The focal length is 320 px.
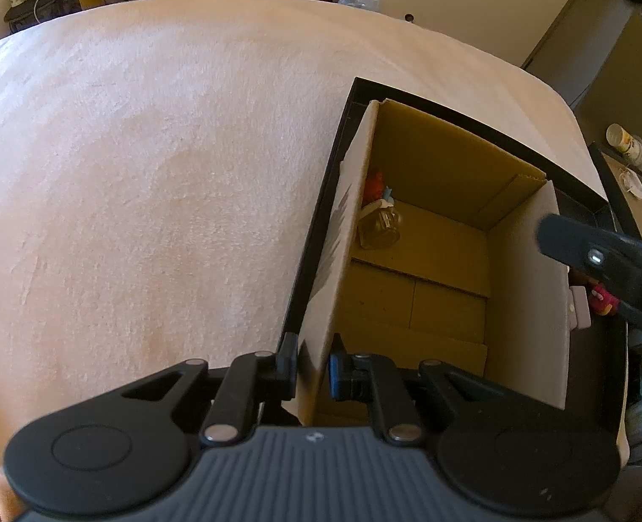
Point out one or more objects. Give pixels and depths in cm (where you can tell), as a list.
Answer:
- cardboard box (437, 279): 22.6 cm
- small glass jar (379, 228)

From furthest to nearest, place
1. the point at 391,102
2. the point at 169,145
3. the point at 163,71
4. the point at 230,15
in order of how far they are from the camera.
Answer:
the point at 230,15
the point at 163,71
the point at 169,145
the point at 391,102

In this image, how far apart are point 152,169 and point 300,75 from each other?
188mm

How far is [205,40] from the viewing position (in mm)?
311

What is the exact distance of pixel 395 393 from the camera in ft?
0.246

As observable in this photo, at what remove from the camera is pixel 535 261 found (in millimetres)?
183

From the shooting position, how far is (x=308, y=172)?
0.253 m

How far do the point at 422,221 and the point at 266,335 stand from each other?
0.148 metres

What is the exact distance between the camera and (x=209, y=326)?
19.4 centimetres

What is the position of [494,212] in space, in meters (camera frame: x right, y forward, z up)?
(0.144, 0.231, 0.040)

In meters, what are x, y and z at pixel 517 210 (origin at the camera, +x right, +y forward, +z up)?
(0.157, 0.216, 0.041)

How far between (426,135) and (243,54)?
0.255m

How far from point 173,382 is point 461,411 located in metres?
0.076

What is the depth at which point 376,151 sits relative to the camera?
0.693ft

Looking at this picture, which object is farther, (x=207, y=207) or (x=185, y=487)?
(x=207, y=207)

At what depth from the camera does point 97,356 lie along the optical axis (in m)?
0.171

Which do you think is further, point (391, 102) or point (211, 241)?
point (211, 241)

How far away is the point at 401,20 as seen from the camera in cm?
39.7
